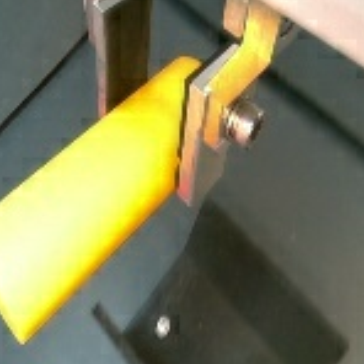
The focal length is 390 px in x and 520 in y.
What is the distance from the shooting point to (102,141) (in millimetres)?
133

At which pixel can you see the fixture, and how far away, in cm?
[219,345], 28.2 cm

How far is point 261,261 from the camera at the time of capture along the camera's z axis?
273 mm

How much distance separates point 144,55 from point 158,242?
18.7 cm

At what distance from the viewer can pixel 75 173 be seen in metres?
0.123

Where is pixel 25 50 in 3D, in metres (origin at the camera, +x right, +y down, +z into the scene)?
(-0.157, -0.100, 0.378)

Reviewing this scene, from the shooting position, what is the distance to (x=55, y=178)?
0.121 metres

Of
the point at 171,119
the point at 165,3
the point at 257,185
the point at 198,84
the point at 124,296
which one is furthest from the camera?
the point at 165,3

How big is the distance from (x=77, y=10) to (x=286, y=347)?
12.29 inches

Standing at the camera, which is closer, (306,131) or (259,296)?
(259,296)

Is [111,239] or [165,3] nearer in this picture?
[111,239]

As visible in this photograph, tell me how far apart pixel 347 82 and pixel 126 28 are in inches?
9.76

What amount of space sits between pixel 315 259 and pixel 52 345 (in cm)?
21.4

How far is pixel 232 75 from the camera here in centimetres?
11.9

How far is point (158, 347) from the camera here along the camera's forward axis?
28.4 cm

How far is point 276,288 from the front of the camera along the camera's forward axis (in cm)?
26.9

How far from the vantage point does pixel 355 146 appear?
342 millimetres

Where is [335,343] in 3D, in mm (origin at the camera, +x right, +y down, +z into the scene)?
(96, 77, 251)
